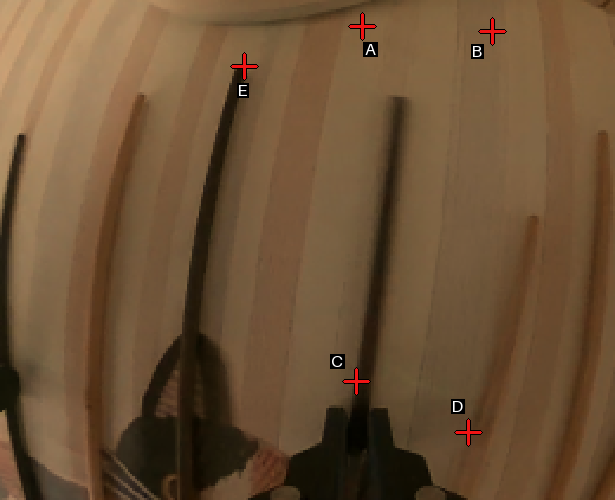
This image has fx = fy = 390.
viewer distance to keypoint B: 0.108 metres
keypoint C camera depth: 0.101 metres
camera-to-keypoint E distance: 0.118 metres
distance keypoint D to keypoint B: 0.130 metres
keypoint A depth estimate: 0.114 metres
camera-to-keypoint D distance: 0.094 metres
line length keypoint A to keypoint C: 0.112 metres
